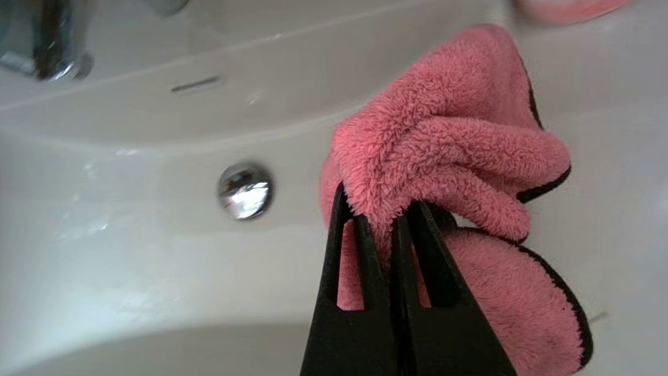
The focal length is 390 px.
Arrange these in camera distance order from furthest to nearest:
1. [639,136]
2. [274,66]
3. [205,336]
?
[205,336] → [274,66] → [639,136]

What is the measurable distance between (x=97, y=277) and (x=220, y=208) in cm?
19.0

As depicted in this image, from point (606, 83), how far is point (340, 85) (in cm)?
22.9

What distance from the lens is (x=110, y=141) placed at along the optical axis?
51.9 cm

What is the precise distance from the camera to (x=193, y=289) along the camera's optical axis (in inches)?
19.95

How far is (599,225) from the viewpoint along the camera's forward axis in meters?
0.310

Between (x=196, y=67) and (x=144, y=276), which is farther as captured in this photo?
(x=144, y=276)

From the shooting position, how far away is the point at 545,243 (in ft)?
1.052

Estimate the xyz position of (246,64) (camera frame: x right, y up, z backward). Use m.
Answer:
(-0.085, 0.122, -0.394)

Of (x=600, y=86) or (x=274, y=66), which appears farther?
(x=274, y=66)

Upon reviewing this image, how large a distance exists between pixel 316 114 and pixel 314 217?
116 millimetres

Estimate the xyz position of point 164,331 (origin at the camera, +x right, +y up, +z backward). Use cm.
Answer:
(-21.2, -18.1, -49.2)

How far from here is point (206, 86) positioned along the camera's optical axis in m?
0.415

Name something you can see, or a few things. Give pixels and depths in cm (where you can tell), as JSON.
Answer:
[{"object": "towel", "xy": [445, 157]}, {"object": "sink basin", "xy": [110, 255], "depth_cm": 53.4}, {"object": "drain plug", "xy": [245, 191], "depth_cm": 50.5}]

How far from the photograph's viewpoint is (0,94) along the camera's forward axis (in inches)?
19.87

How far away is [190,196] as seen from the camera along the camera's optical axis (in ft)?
1.758

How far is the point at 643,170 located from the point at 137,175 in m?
0.577

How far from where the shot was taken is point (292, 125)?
1.487ft
